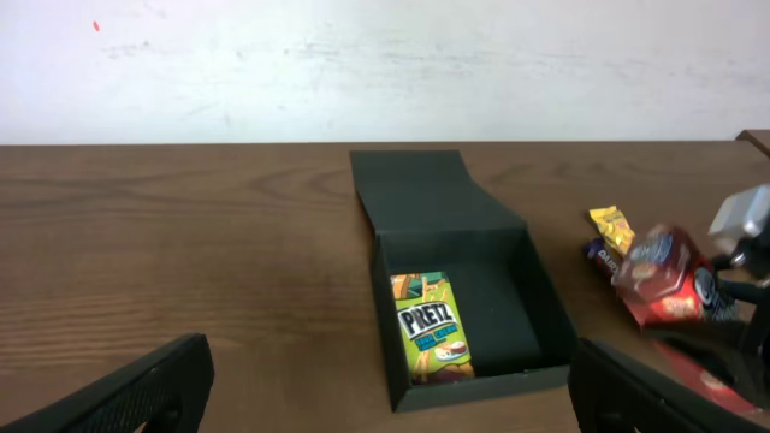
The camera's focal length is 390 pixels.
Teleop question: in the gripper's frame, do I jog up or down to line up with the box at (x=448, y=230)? down
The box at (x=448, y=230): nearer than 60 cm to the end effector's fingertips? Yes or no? yes
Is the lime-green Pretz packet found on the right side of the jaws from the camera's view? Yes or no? yes
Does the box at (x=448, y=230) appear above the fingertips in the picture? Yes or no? yes
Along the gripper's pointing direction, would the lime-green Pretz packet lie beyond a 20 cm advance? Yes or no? yes
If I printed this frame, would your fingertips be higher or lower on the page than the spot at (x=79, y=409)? higher
